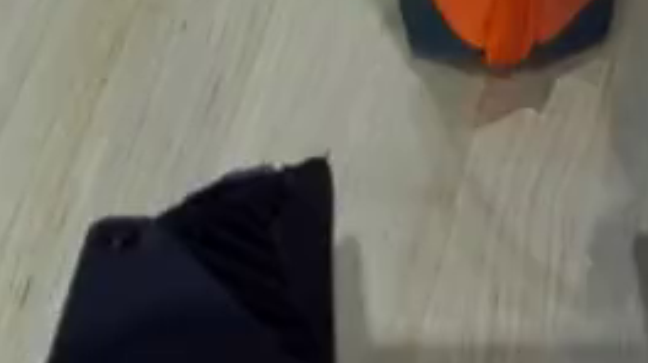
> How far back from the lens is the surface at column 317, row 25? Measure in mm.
~359 millimetres
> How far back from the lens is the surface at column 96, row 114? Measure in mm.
~361 millimetres
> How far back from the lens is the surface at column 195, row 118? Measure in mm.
~356 millimetres
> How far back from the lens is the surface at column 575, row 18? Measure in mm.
~332 millimetres
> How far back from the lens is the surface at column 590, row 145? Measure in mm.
~331 millimetres
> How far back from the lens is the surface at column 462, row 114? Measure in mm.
~341 millimetres
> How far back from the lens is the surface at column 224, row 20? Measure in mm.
~365 millimetres
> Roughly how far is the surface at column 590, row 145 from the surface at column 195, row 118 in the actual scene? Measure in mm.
~153 millimetres
